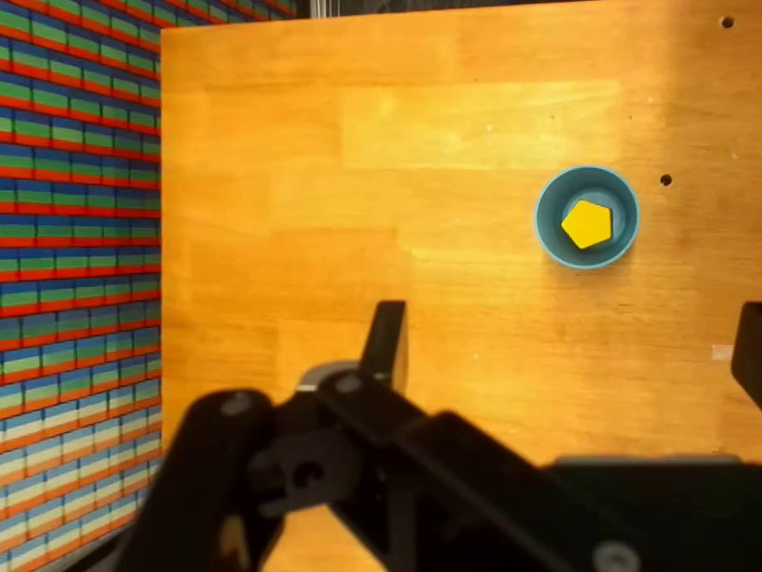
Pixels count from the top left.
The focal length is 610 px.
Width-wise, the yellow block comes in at four centimetres.
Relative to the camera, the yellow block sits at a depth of forty-nine centimetres.
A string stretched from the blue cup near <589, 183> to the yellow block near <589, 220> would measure four centimetres.
